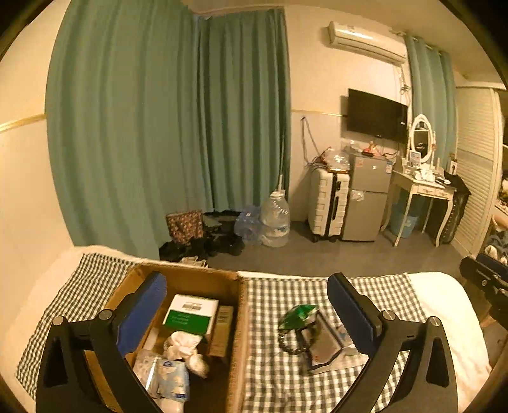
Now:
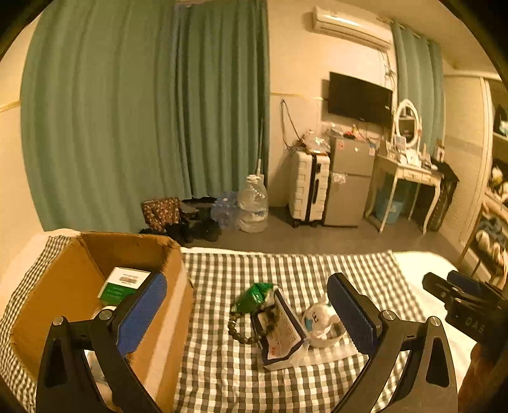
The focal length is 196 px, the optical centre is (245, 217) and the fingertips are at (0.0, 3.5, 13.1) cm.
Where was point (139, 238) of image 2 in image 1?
[207, 273]
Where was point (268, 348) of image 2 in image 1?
[311, 357]
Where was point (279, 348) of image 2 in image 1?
[321, 357]
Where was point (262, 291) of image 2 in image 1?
[306, 311]
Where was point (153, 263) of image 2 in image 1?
[218, 293]
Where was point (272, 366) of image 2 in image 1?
[316, 371]
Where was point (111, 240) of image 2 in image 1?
[177, 273]
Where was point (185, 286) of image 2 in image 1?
[246, 311]
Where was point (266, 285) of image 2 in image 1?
[308, 306]
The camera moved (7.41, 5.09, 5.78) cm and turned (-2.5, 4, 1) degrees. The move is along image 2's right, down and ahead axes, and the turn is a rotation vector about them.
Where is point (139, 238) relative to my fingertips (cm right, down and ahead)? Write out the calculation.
Same point in image 1: (207, 273)
Lens distortion: too large to triangulate
Estimated depth ≈ 26.5 cm
Right of the camera ≈ -16.1 cm
Down from the camera ≈ 3.2 cm
From the fingertips = (right, down, depth) − fingertips = (-16.1, 3.2, 26.5) − (0.0, 3.5, 13.1) = (-16.1, -0.3, 13.4) cm
Would the fingertips close on that exact spot? no
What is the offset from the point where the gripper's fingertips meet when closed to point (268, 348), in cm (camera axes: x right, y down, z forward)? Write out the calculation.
Same point in image 1: (311, 357)
Lens distortion: too large to triangulate
Estimated depth ≈ 24.5 cm
Right of the camera ≈ 3.4 cm
Down from the camera ≈ 19.5 cm
From the fingertips = (right, down, depth) − fingertips = (3.4, 19.5, 24.5) − (0.0, 3.5, 13.1) = (3.4, 16.0, 11.4) cm
Would the fingertips close on that exact spot? no
